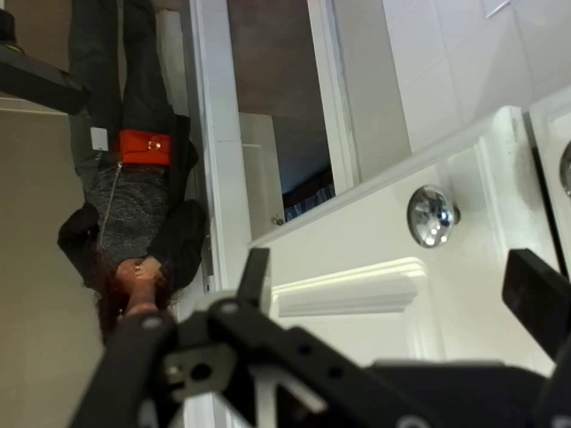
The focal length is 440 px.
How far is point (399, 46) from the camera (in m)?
0.75
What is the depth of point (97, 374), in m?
0.09
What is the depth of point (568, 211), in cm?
18.9
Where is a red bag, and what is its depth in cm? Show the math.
Pixel: (143, 146)
Opposite edges: (143, 163), (145, 133)
Span in pixels = √((145 − 143)² + (163 − 133)²) = 30 px
True span ≈ 11.8 cm
Distance = focal length × true span ÷ span in pixels = 440 × 11.8 ÷ 30 = 173.1 cm
